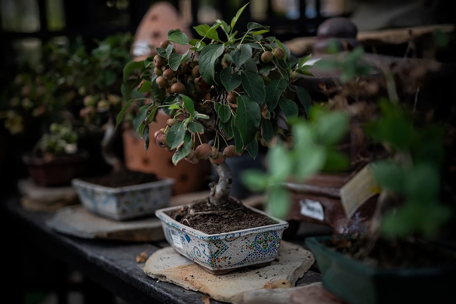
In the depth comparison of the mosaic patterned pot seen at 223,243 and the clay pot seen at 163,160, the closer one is the mosaic patterned pot.
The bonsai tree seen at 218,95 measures 27.9 cm across.
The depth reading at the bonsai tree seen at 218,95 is 108.1 cm.
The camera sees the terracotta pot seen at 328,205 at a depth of 118.7 cm.
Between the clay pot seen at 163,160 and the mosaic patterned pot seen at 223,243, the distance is 50.1 cm.
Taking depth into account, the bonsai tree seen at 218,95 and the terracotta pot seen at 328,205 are 26.4 cm apart.
